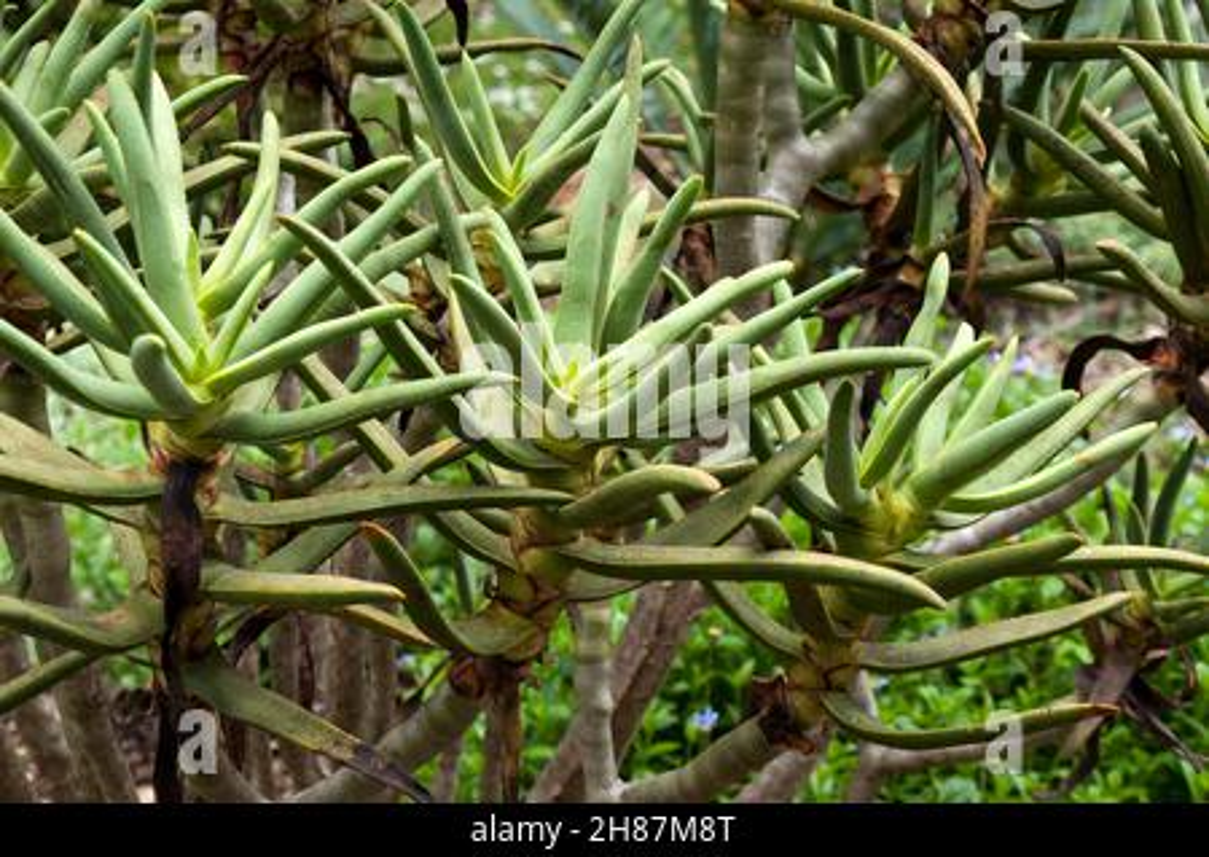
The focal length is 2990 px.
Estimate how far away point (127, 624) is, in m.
2.050
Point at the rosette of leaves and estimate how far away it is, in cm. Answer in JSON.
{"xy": [589, 390], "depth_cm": 200.4}
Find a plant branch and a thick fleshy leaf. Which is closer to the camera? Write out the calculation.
Plant branch: at (595, 699), depth ≈ 264.5 cm
Thick fleshy leaf: at (740, 568), depth ≈ 197.9 cm
Compare the depths: 197.9 < 264.5
Closer: thick fleshy leaf
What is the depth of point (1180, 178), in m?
2.413
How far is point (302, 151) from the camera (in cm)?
237.0
